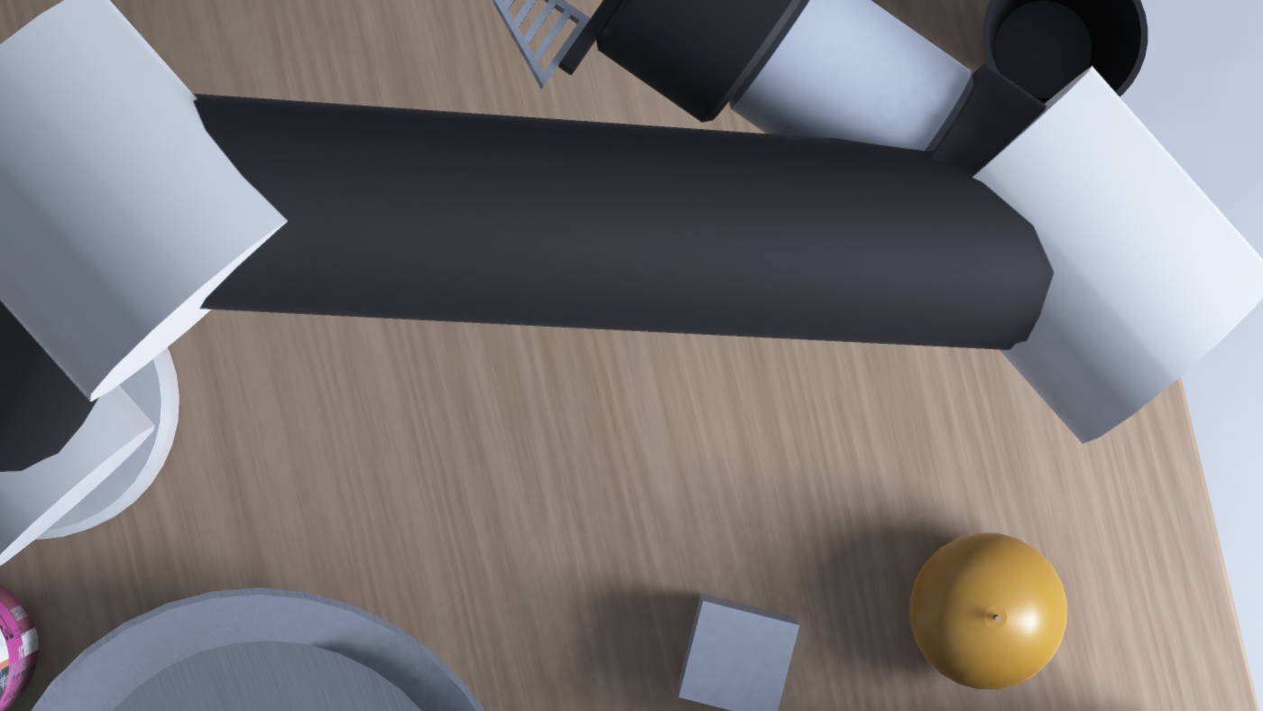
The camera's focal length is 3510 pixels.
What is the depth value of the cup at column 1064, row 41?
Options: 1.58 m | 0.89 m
1.58 m
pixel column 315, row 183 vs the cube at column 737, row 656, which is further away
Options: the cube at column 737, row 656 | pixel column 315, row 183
the cube at column 737, row 656
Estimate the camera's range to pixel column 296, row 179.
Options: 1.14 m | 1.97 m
1.14 m
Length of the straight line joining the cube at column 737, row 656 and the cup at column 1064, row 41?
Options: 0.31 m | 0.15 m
0.31 m
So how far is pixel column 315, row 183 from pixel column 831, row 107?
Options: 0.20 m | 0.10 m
0.20 m
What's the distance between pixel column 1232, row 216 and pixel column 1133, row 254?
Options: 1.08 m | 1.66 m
1.08 m
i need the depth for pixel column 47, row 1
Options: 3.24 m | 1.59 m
1.59 m
